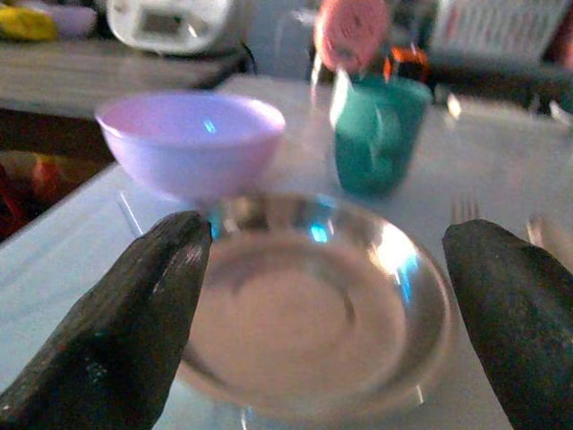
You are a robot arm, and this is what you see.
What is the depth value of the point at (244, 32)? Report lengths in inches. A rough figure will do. 39
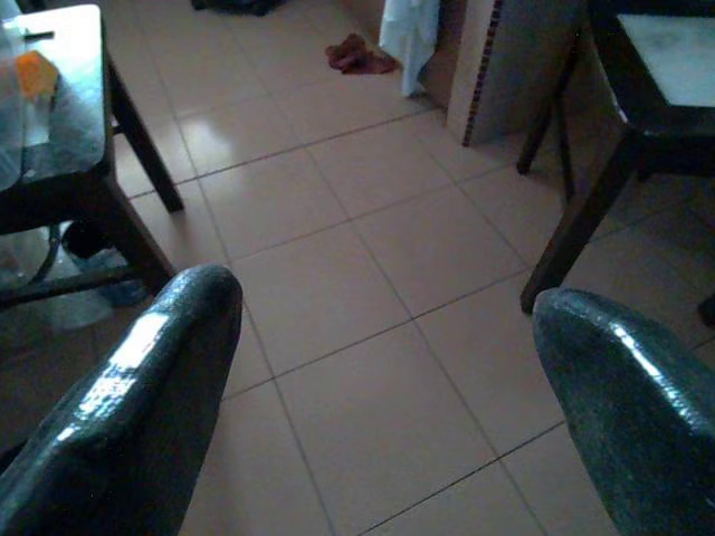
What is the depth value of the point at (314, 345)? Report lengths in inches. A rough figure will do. 33
